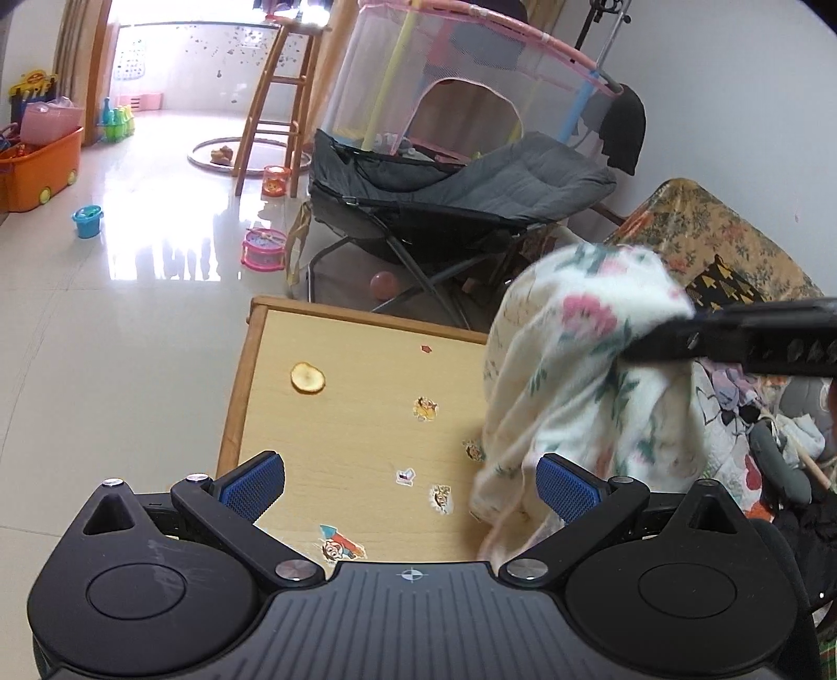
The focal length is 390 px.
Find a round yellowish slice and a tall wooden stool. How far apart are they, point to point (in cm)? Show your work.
Round yellowish slice: at (306, 378), depth ≈ 39.9 cm
Tall wooden stool: at (315, 34), depth ≈ 130.3 cm
Difference in the image plane ≈ 159.6 cm
Depth difference = 130.3 − 39.9 = 90.4 cm
Straight-line distance = √(difference in the image plane² + depth difference²) = √(159.6² + 90.4²) = 183.4 cm
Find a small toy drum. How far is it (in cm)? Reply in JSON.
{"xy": [262, 246], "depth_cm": 124.7}
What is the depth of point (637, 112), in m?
1.210
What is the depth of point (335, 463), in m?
0.345
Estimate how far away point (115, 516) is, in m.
0.074
